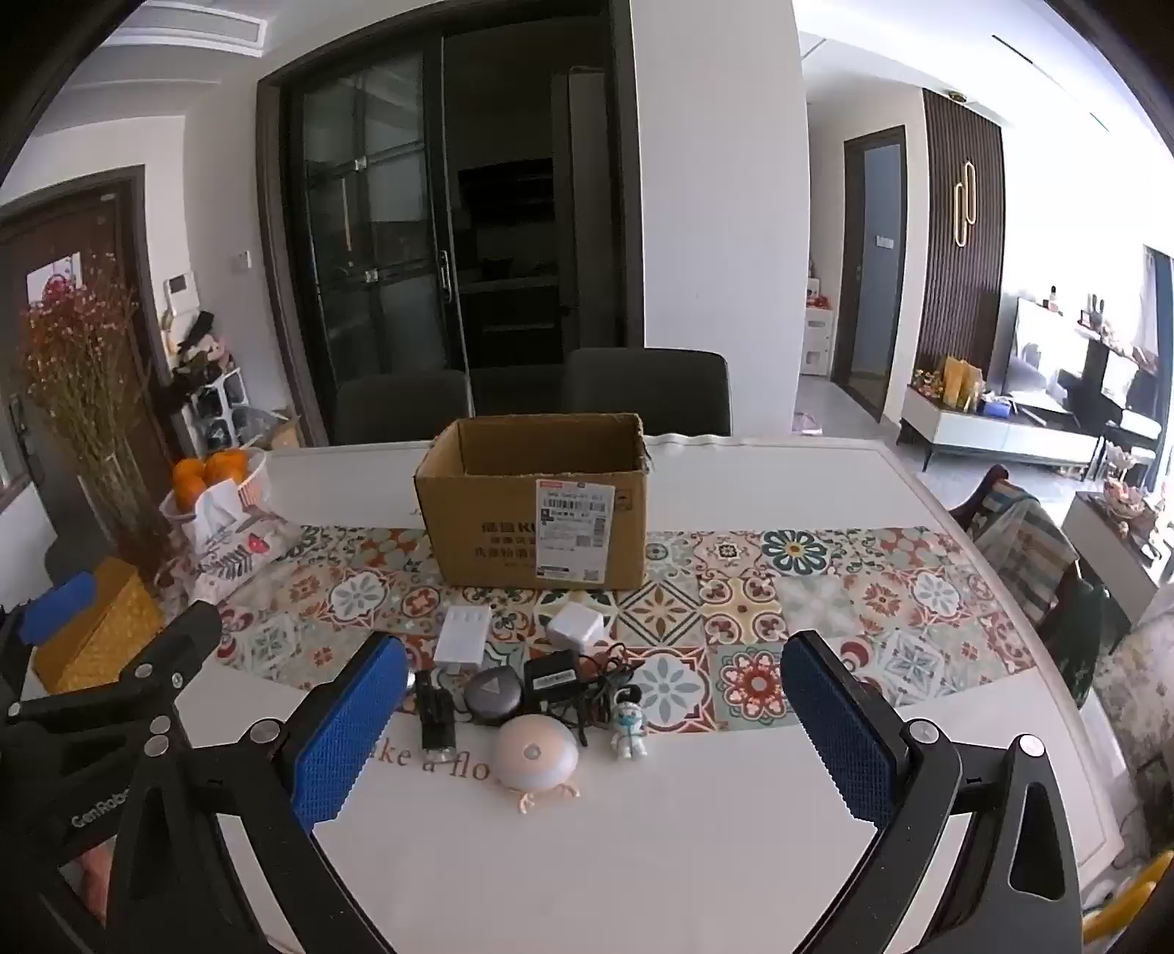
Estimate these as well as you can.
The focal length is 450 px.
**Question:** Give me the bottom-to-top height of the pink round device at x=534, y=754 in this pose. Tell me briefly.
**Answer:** It stands 35 mm high.

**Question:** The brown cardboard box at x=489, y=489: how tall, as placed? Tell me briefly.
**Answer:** It's 156 mm tall.

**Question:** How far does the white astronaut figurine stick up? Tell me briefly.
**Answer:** I'd say 27 mm.

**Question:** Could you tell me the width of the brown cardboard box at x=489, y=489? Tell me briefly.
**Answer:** Roughly 226 mm.

